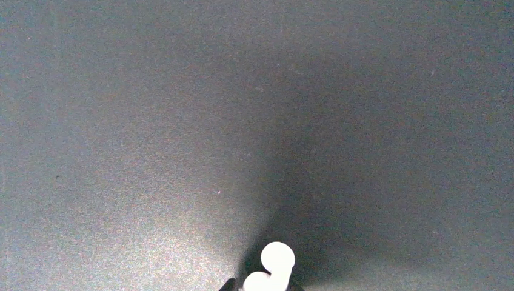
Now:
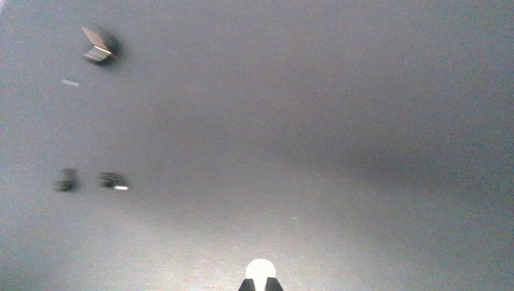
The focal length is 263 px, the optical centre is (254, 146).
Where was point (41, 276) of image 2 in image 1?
out of view
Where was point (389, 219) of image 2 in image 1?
[425, 185]
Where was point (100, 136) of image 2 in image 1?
out of view
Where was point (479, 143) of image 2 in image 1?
out of view
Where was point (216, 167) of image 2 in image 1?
[41, 98]
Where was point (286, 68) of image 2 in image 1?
out of view
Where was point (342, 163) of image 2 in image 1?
[321, 65]
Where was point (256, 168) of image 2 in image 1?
[127, 93]
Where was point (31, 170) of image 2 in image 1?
out of view
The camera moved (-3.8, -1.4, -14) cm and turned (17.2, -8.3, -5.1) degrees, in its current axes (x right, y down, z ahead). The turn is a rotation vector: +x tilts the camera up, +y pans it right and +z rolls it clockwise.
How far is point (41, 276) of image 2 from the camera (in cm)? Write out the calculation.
Match in image 1: out of view, so can't triangulate
Depth: about 30.6 cm
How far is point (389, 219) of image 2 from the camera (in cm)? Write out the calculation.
Match in image 1: (425, 185)
Lens distortion: small
Corrected for the turn = (425, 185) rotated by (-17.2, 8.3, 5.1) degrees = (501, 305)
Parallax in x = 501 - 389 = 112 px
Pixels from centre = 501 - 254 = 247 px
Depth = (focal length * move right - pixels from centre * move ahead) / parallax = (263 * (-3.8) - 247 * (-14)) / 112 = (-999.4 - (-3458)) / 112 = 2458.6 / 112 = 22.0 cm
